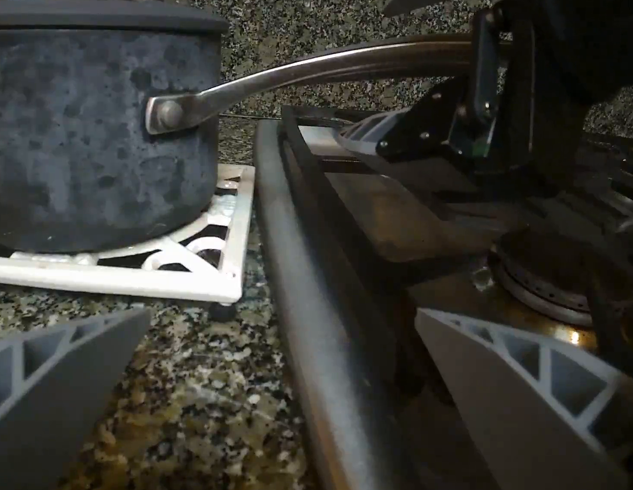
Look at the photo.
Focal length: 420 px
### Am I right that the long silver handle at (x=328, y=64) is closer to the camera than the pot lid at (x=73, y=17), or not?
Nope

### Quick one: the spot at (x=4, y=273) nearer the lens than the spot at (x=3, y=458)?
Nope

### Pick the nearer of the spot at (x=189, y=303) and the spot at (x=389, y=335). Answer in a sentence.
It looks like the spot at (x=389, y=335) is nearer.

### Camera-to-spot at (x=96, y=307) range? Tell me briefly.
Estimated at 17.7 centimeters.

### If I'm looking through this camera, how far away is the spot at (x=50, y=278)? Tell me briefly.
About 16.5 centimeters.

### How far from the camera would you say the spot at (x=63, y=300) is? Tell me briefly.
17.8 centimeters, roughly.

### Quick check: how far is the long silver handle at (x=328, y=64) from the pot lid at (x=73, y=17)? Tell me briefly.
Close to 10.3 centimeters.

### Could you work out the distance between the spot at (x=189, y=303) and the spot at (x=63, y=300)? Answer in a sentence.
My estimate is 5.8 centimeters.

